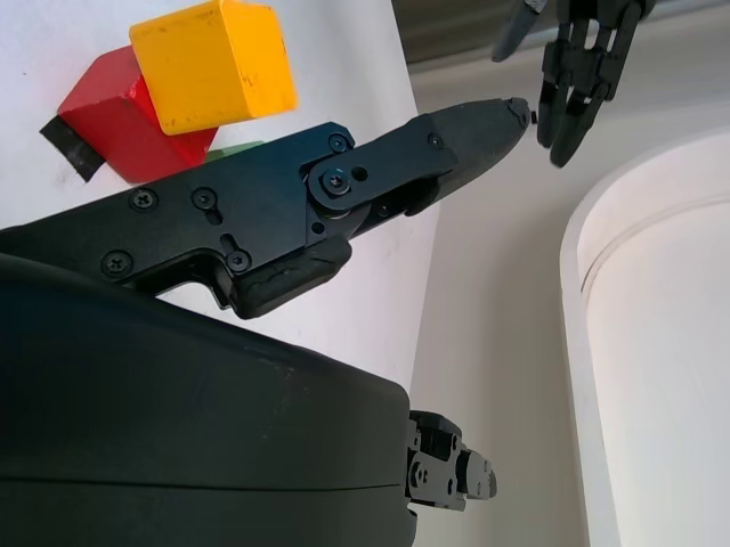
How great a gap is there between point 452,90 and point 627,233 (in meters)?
0.647

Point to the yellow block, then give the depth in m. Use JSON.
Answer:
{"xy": [213, 63], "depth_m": 0.190}

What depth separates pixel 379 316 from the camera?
2.113 feet

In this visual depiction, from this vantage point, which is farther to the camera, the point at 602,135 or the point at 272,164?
the point at 602,135

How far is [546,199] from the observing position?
0.896 metres

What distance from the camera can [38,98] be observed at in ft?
0.678

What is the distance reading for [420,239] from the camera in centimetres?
84.2

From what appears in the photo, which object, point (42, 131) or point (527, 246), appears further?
point (527, 246)

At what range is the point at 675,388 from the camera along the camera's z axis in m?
0.601

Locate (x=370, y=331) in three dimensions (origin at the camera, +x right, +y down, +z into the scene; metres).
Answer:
(-0.006, 0.076, 0.607)

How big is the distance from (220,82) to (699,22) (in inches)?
52.83

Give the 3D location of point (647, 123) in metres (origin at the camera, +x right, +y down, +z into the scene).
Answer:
(0.578, -0.321, 0.941)

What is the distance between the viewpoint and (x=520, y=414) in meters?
0.648

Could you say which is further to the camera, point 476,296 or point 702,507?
point 476,296

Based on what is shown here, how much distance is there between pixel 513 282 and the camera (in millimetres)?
798

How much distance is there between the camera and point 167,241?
0.072 meters

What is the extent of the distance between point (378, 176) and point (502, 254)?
0.794m

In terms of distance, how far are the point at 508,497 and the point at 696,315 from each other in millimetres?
387
